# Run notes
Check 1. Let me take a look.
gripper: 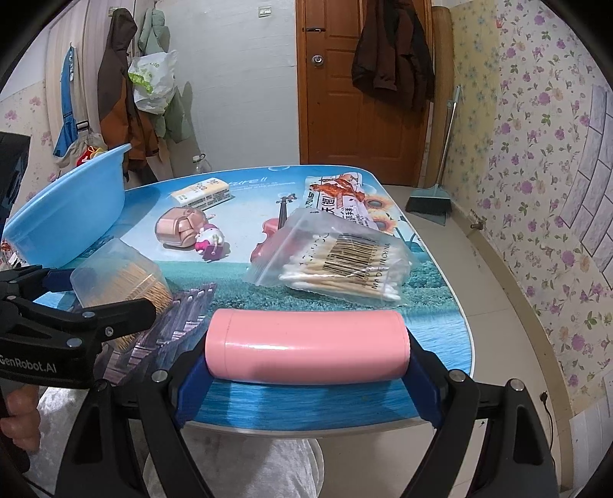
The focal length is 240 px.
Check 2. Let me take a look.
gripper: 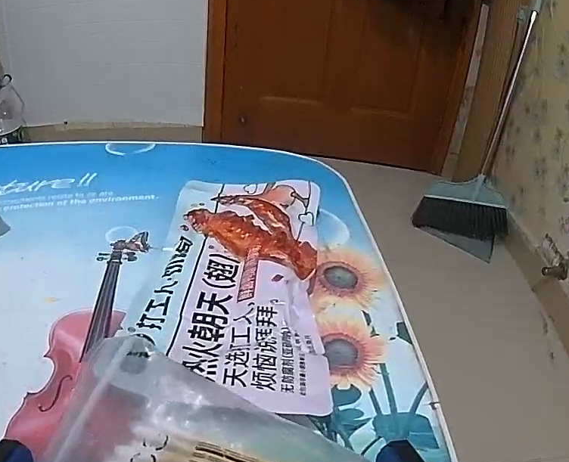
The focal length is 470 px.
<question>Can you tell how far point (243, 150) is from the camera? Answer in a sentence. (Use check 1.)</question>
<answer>The distance from the camera to point (243, 150) comes out to 1451 mm.</answer>
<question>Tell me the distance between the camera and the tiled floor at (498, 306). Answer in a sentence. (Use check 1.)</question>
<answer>From the lens, the tiled floor at (498, 306) is about 755 mm away.</answer>
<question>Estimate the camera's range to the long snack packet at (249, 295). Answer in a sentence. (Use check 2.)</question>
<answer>The scene depth at the long snack packet at (249, 295) is 172 mm.</answer>
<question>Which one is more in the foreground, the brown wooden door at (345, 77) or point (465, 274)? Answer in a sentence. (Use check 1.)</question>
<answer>Out of the brown wooden door at (345, 77) and point (465, 274), closest to the camera is point (465, 274).</answer>
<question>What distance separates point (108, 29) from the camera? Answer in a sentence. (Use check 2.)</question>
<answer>The camera is separated from point (108, 29) by 1339 mm.</answer>
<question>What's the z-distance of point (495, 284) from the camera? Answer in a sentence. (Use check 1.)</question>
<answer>Relative to the camera, point (495, 284) sits at a depth of 849 mm.</answer>
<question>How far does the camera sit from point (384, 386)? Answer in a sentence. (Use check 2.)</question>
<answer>Relative to the camera, point (384, 386) sits at a depth of 156 mm.</answer>
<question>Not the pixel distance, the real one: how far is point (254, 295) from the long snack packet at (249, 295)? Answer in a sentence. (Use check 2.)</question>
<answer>Going straight from point (254, 295) to the long snack packet at (249, 295) covers 2 mm.</answer>
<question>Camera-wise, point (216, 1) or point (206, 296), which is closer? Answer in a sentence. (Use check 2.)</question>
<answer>In the depth comparison of point (216, 1) and point (206, 296), the closer one is point (206, 296).</answer>
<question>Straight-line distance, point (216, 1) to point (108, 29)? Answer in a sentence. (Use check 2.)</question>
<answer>Taking depth into account, point (216, 1) and point (108, 29) are 358 mm apart.</answer>
